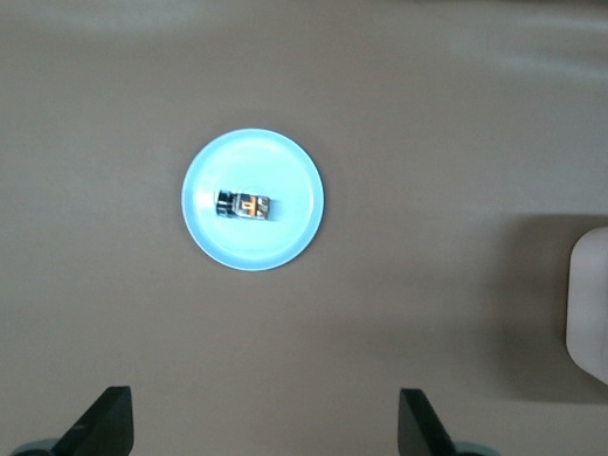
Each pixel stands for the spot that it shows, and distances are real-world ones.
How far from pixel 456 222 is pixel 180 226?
14.73 inches

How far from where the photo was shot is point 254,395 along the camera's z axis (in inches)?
24.10

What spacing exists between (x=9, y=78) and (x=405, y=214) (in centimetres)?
56.7

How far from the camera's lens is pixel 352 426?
2.017ft

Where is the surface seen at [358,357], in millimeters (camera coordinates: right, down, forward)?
(74, 177, 615)

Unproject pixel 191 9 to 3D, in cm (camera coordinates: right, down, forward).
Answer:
(-15.2, -29.3, 61.3)

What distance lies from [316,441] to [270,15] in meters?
0.582

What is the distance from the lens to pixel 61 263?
1.993ft

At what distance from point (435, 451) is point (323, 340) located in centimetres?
51.1

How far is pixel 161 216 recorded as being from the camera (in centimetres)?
61.1

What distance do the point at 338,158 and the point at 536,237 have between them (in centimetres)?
29.0

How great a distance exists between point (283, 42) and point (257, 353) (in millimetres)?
422

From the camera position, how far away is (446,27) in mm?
619

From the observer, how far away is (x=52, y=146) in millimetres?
608

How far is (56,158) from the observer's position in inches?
23.94

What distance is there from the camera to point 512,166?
2.036ft

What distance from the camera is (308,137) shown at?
0.615 meters

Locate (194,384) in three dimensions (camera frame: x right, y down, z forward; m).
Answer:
(-0.150, 0.214, 0.611)
